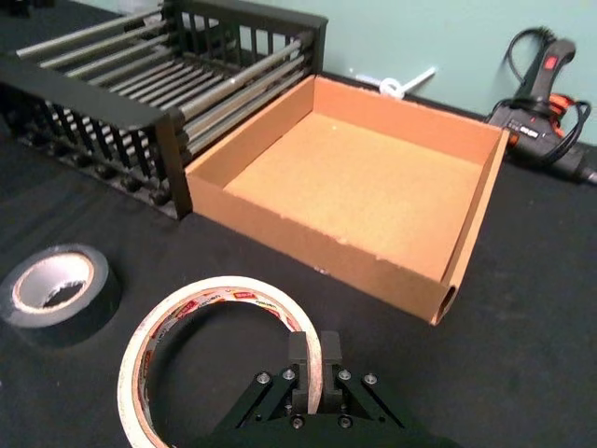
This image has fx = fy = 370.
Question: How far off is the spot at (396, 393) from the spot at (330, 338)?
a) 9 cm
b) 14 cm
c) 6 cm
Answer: c

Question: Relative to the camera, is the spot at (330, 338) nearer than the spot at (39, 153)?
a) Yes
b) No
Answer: a

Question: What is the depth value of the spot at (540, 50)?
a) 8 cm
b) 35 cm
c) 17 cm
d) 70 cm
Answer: b

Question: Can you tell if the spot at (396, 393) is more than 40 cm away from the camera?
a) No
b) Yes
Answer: a

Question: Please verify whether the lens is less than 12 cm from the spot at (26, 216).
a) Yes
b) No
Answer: b

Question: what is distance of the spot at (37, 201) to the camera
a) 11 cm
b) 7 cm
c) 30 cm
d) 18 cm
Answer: c

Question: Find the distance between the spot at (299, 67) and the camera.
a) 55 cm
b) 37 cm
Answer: b

